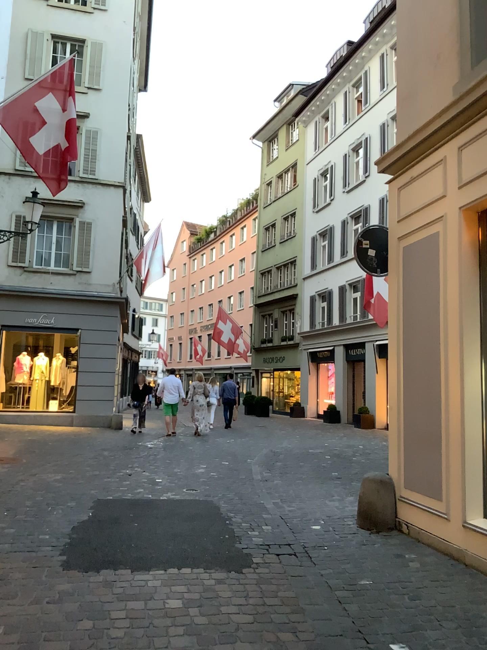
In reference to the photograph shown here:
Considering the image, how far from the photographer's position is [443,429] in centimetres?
438

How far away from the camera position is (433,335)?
15.0 ft

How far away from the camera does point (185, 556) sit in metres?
4.03

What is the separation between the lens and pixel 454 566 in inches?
156

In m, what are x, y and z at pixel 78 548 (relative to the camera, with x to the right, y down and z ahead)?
(-1.25, 1.75, 4.11)

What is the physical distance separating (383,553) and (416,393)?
1418 mm

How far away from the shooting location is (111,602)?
3.23 metres

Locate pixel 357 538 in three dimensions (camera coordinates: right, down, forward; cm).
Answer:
(96, 183, 449)

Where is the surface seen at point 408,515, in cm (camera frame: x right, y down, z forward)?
(145, 173, 473)

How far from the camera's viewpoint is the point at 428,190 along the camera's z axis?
4891 mm

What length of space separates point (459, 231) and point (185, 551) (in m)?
3.35

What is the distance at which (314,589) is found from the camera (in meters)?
3.54

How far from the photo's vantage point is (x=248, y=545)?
4.28m

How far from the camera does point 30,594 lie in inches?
128
